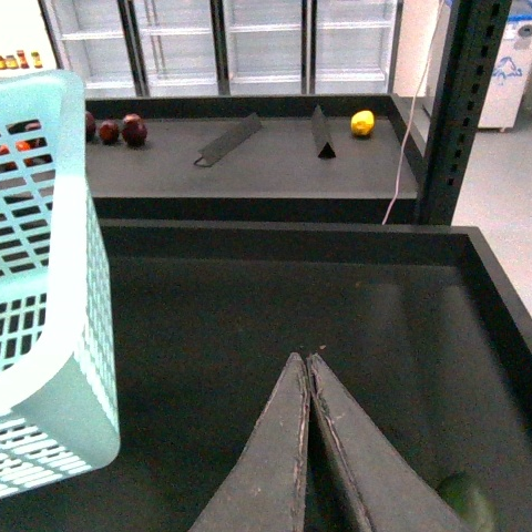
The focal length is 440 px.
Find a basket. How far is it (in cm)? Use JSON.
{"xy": [13, 278], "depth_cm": 43.6}
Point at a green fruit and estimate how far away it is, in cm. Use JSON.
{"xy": [468, 499], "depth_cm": 41.4}
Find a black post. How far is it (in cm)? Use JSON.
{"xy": [463, 111], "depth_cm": 65.8}
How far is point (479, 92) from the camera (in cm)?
64.2
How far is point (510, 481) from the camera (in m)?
0.472
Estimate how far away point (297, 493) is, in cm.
6.6
